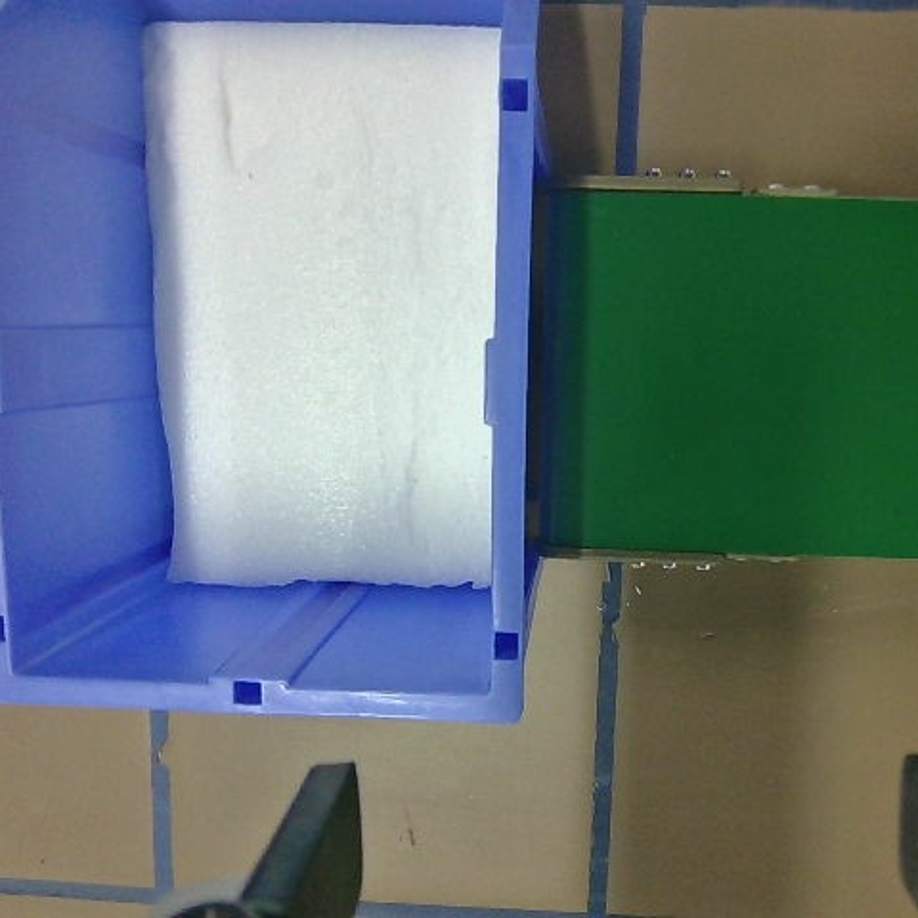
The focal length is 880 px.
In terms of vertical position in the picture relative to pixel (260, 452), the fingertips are further down.
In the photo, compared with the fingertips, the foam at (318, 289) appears higher.
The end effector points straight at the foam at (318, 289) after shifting 4.7 inches left and 4.3 inches up.
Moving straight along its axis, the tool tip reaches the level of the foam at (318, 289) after 10.1 inches.
